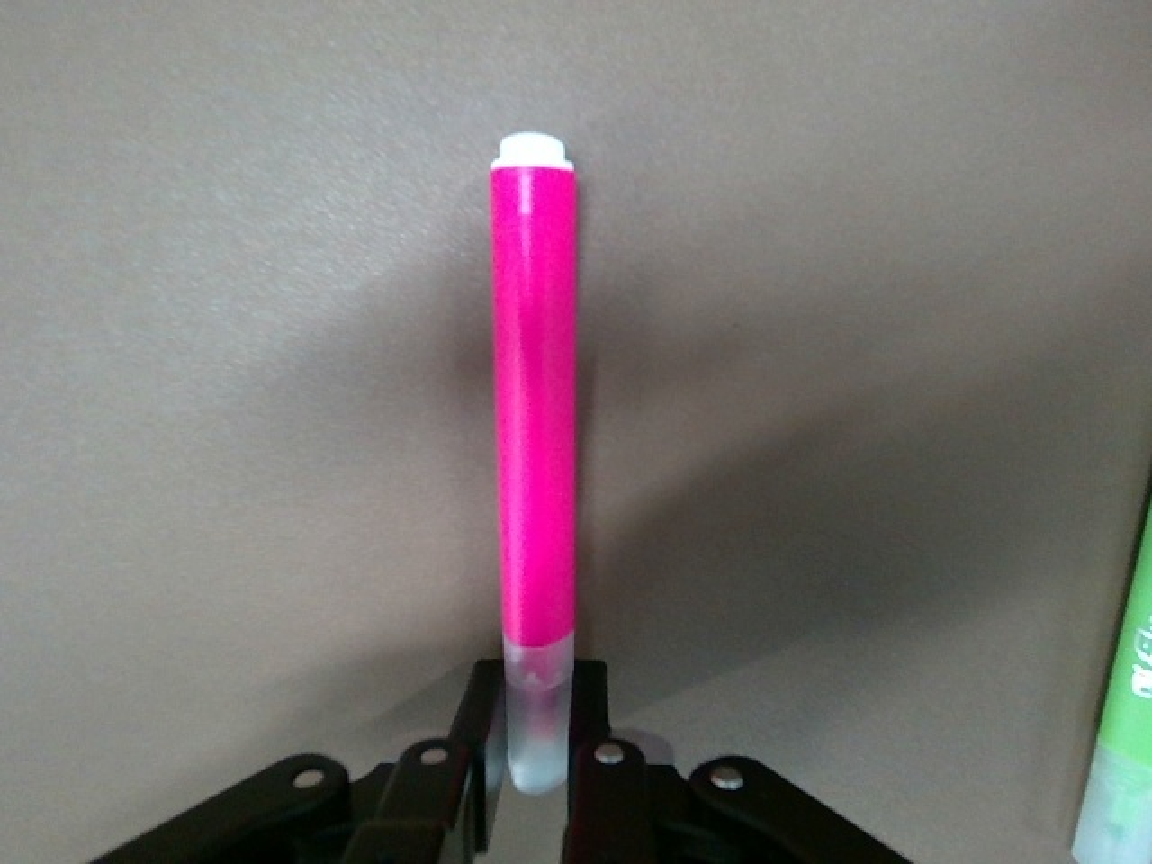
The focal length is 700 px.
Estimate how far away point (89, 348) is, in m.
0.14
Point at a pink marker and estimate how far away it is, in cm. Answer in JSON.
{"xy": [533, 179], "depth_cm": 11.8}
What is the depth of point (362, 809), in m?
0.11
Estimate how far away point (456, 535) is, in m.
0.15
